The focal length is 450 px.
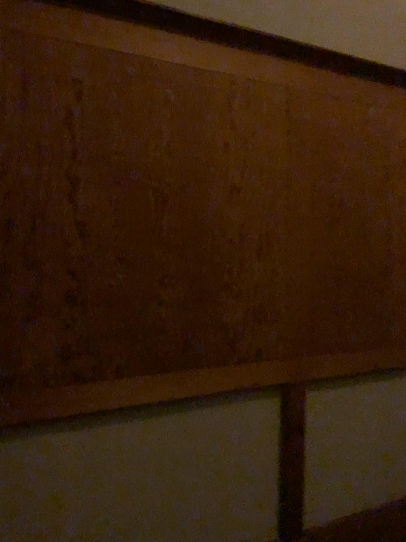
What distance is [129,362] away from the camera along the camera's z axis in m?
1.59

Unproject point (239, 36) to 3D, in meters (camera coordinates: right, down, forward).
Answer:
(0.14, -0.87, 1.74)

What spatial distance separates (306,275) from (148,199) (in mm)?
783

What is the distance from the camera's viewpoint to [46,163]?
4.69 ft

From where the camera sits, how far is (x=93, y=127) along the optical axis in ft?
4.90

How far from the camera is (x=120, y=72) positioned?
1532mm

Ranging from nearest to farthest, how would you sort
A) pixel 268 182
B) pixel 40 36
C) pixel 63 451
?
pixel 40 36, pixel 63 451, pixel 268 182

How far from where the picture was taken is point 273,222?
1.87 metres

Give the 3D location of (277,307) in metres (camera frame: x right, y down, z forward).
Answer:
(0.31, 0.17, 1.89)

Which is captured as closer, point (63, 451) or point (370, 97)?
point (63, 451)

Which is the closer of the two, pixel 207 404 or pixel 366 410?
pixel 207 404

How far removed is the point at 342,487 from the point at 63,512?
4.27ft

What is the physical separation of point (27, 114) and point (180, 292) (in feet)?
2.55

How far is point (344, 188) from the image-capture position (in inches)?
80.5

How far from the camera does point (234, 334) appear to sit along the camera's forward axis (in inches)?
70.8

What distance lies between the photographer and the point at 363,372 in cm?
217

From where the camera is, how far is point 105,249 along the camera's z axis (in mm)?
1535

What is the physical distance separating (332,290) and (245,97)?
904 millimetres

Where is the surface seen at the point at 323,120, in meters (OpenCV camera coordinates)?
(0.53, -0.63, 1.98)

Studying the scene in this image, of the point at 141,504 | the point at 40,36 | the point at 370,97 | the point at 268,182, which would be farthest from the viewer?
the point at 370,97

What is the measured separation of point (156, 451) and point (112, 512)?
25 centimetres

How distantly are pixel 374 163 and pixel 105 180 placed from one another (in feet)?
4.25

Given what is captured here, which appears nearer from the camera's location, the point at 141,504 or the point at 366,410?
the point at 141,504
